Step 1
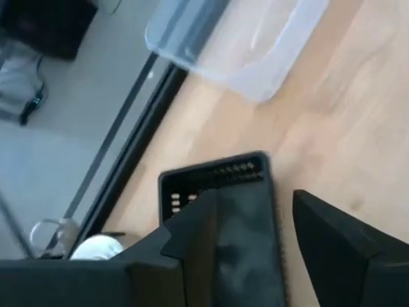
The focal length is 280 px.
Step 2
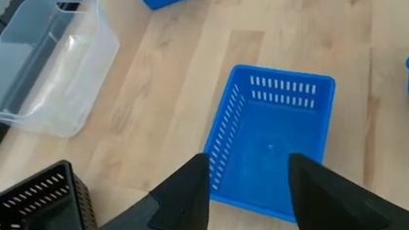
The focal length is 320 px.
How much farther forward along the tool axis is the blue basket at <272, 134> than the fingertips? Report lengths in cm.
24.1cm

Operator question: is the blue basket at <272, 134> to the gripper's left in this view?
no

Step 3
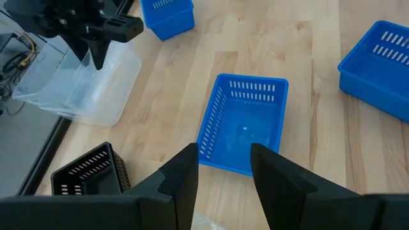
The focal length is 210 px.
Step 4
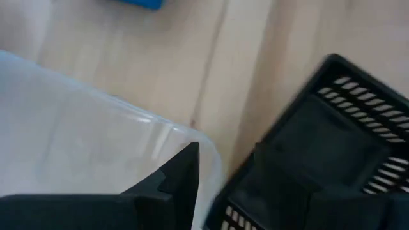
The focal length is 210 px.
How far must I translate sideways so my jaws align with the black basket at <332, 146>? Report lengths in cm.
right by 10.9cm

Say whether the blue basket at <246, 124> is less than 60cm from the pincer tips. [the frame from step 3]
yes

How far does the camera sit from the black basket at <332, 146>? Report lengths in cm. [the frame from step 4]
19.3cm

